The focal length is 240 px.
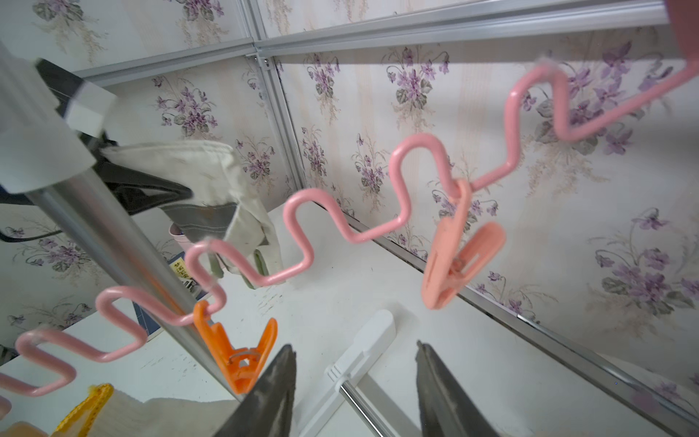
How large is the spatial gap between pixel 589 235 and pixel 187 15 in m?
0.807

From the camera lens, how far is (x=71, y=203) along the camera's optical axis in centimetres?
10.3

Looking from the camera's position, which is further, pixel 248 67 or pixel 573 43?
pixel 248 67

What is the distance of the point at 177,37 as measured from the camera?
1.722 ft

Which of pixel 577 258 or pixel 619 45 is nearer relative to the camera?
pixel 619 45

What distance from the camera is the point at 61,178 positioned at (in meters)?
0.098

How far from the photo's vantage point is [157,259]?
134mm

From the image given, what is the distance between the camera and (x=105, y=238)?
11.4 cm

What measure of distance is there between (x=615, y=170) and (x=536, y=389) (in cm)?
26.8

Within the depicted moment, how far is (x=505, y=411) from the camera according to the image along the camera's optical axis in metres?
0.310

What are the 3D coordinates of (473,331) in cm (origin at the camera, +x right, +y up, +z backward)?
(19.4, -16.9, -39.0)

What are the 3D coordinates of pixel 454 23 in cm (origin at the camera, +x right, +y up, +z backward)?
(11.2, 19.8, -26.9)

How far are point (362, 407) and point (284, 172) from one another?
0.657m

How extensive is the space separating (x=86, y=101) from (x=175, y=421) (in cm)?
27.4

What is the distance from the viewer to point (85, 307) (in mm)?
586

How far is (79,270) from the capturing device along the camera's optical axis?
55.6 cm

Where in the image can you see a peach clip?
(454, 257)

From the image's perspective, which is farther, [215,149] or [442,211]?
[442,211]
